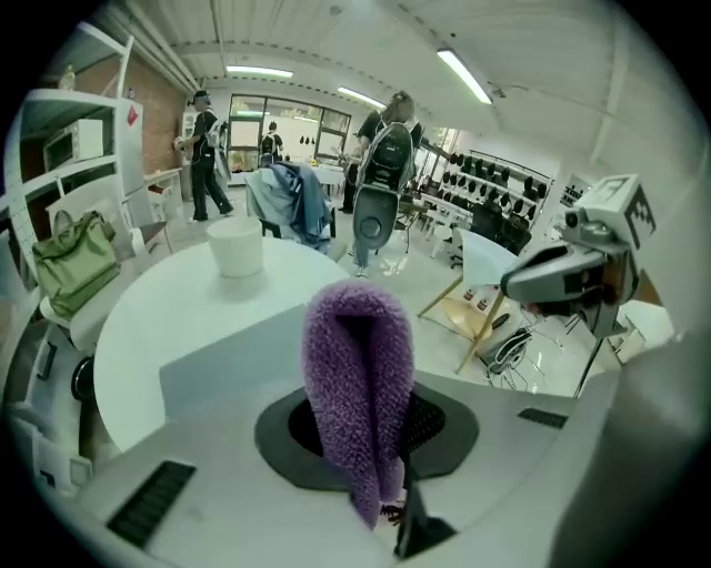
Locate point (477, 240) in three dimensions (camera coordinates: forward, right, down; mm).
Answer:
(801, 647, -239)

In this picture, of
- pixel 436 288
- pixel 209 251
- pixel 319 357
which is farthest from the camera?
pixel 436 288

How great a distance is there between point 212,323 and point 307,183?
814mm

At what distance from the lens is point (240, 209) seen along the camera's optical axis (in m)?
2.321

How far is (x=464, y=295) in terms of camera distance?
42.50 inches

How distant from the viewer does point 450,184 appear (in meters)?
3.034

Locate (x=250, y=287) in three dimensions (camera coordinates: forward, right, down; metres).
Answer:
(0.267, -0.193, 0.008)

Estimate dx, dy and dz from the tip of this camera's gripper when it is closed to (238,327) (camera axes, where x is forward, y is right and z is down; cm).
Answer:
(9.4, -18.0, 1.0)

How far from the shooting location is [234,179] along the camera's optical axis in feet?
11.432

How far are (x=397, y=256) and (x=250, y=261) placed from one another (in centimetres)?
195.5

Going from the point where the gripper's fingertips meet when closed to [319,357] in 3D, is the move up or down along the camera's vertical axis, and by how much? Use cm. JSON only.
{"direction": "up", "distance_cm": 2.9}

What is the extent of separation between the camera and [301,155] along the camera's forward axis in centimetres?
398.9

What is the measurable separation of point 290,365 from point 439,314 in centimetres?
142.7

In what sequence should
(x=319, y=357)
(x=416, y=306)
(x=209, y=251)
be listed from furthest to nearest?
1. (x=416, y=306)
2. (x=209, y=251)
3. (x=319, y=357)

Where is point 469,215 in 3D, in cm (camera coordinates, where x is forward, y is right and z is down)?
(227.4, 173.1, -107.2)

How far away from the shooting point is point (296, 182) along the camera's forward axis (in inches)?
30.11

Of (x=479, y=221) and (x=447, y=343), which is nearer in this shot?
(x=447, y=343)

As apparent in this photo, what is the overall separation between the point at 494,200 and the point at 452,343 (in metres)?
3.042

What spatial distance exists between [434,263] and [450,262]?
0.379 metres

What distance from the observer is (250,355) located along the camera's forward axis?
17.0 cm

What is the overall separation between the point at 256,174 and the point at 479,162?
3.776m

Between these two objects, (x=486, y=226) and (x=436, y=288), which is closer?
(x=436, y=288)

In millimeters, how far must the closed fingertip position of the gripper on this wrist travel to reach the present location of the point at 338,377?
64

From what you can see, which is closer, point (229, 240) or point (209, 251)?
point (229, 240)

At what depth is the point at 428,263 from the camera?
2.152m

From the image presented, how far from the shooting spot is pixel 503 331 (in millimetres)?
920

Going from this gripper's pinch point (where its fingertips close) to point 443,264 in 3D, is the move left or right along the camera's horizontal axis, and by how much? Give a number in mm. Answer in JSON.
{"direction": "right", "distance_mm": 1195}
